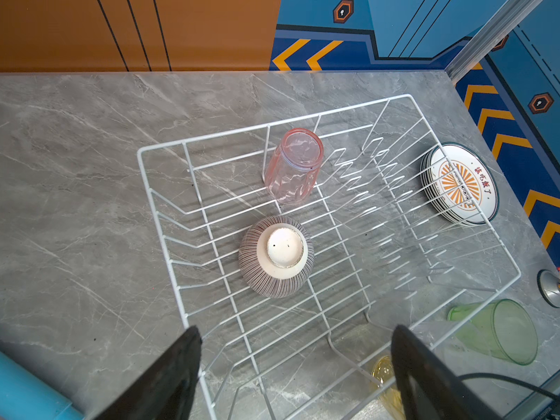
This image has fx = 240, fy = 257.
How far in the gripper's pointing direction does the green tumbler near (x=503, y=336) lie beyond the fingertips, in inches? Answer in JSON.
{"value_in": 6.3}
As seen by the hand camera, should the hand move up or down to line up on the dish rack near (x=293, y=352)? Answer in JSON.
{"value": "down"}
What is the fingertip distance to the pink tumbler near (x=293, y=169), in inches? Answer in JSON.
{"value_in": 9.6}
